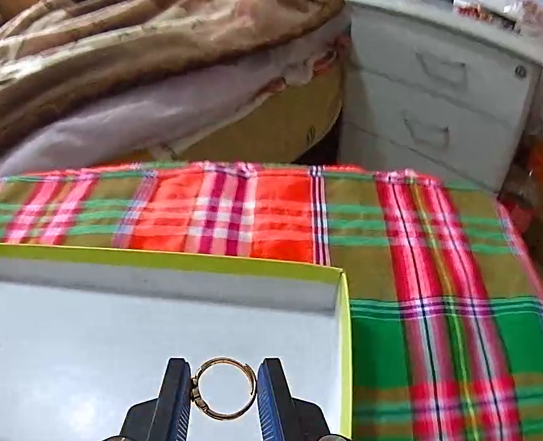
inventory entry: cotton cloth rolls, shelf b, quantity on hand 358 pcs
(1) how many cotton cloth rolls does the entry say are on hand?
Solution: 358 pcs
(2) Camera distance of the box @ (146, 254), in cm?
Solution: 20.9
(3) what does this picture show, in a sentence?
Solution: a gripper with a small gold-coloured ring between its fingers, over a white tray on a plaid cloth in what looks like a bedroom.
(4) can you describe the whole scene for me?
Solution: a gripper's two dark fingers are around a thin gold-coloured ring, above a shallow white tray with a yellow-green rim. the tray sits on a bright plaid cloth in red, green, pink and brown. behind it there's some rumpled bedding and a pale cabinet with drawers.
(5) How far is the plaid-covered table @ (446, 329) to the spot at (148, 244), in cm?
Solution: 19.6
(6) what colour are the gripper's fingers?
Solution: black or very dark grey
